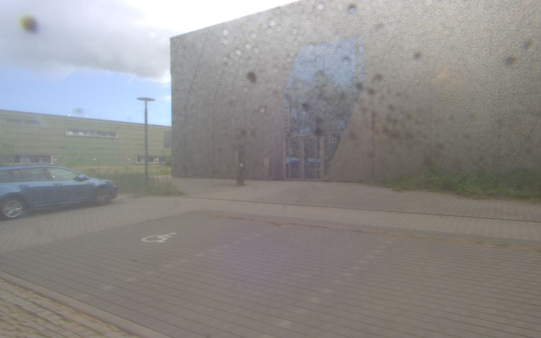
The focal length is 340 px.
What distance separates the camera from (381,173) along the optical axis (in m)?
16.7

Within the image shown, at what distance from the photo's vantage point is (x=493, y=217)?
8172 millimetres

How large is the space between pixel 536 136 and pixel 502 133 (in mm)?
1173

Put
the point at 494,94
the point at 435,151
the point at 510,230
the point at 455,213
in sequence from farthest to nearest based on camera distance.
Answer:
the point at 435,151 > the point at 494,94 > the point at 455,213 > the point at 510,230

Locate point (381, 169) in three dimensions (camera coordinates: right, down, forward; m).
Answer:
(5.52, 0.02, 16.85)

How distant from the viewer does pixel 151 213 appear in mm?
10273

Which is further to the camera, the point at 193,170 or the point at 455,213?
the point at 193,170

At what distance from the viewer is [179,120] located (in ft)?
83.2

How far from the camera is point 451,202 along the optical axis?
1041cm

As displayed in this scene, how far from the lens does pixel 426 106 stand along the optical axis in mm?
15546

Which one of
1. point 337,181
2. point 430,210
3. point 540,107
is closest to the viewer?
point 430,210

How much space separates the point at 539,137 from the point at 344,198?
8.46 m

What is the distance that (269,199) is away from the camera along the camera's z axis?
41.4 ft

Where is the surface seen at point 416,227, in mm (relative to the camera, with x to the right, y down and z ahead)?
(3196, 1226, 7385)

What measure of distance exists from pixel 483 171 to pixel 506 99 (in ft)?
9.78

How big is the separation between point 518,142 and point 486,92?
2372 millimetres

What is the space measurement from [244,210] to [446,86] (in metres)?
11.0

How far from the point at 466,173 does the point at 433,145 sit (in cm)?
191

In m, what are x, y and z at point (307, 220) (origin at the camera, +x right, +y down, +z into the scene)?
(0.93, 1.22, 8.52)

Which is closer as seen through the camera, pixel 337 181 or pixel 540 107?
pixel 540 107

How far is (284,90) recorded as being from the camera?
20.1 m

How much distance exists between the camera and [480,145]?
47.0 feet

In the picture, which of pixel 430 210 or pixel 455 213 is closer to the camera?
pixel 455 213
